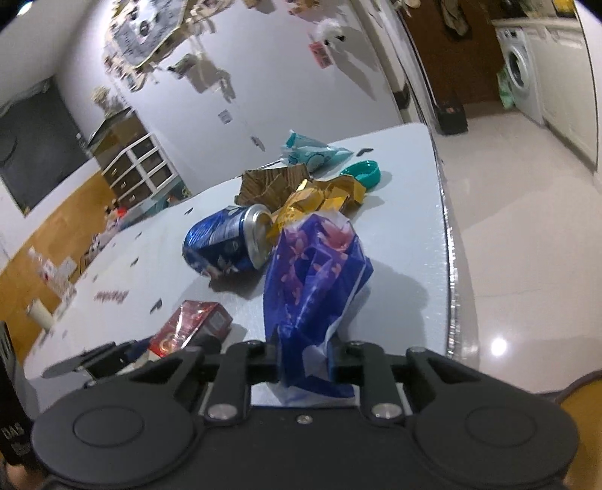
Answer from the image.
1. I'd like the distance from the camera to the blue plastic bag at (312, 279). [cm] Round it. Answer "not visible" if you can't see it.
13
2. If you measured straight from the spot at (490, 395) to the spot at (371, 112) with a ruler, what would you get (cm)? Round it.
103
